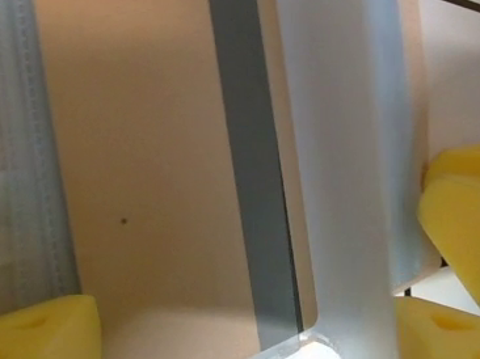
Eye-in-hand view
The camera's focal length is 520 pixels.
With respect to the fingertips, the tan-gold credit card located at (146,168) shows up on the left side of the frame.
The vertical direction in the image that takes the gripper away from the tan-gold credit card located at (146,168) is down.
